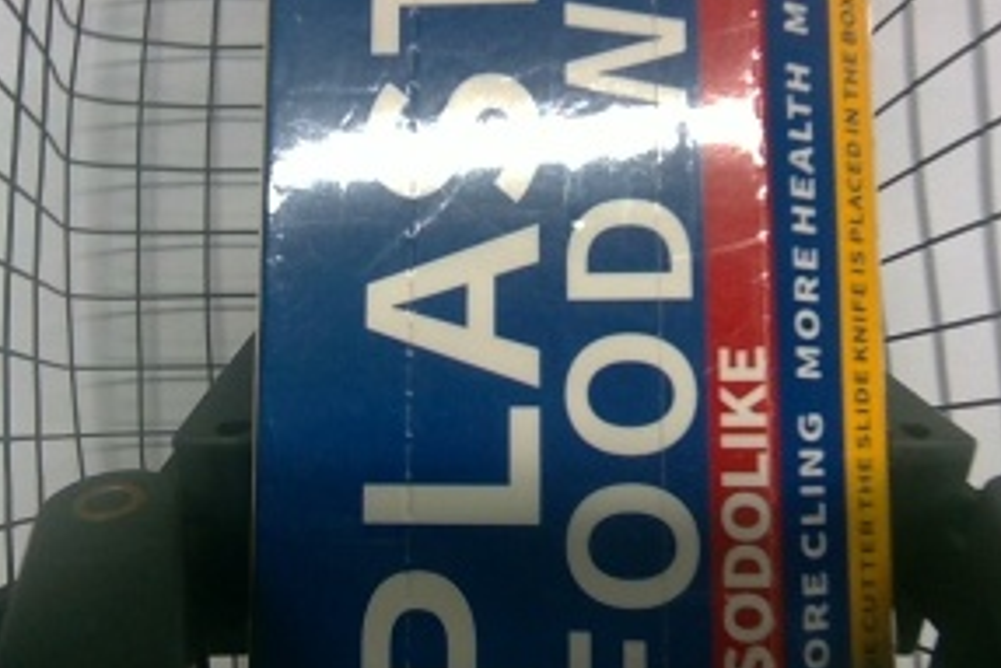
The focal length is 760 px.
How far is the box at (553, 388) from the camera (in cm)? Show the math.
True size ≈ 5.8 cm
Edges: (260, 388), (883, 388)
Apparent size = 883 - 260 = 623 px
Depth = focal length · true size / apparent size = 760 · 5.8 / 623 = 7.1 cm
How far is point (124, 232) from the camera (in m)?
0.15
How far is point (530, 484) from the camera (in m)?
0.07
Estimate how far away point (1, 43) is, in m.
0.15
